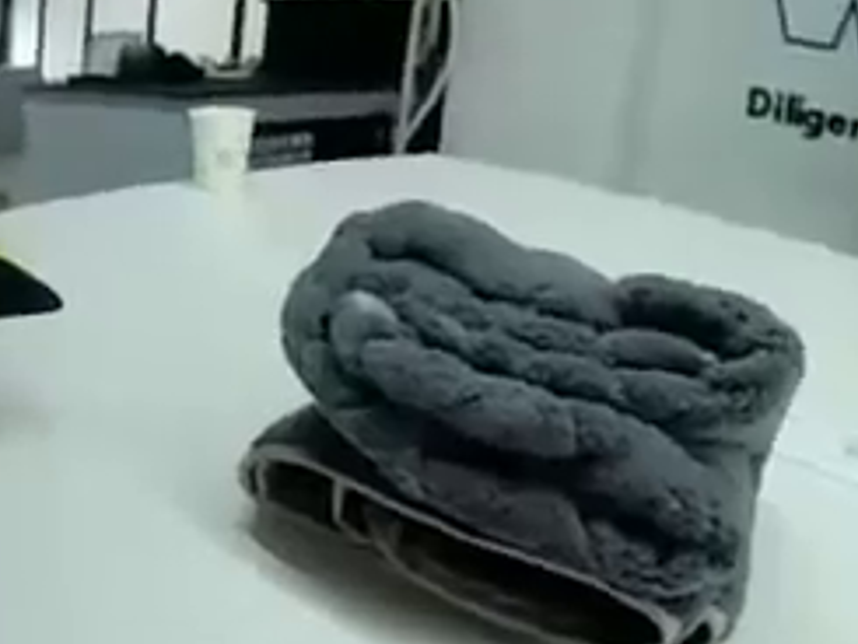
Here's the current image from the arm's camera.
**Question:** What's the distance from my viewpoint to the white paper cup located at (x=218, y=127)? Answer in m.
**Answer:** Approximately 0.699 m

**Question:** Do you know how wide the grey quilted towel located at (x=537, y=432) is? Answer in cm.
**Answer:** Approximately 13.0 cm

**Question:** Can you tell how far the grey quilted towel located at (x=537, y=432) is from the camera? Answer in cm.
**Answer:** Approximately 18.2 cm

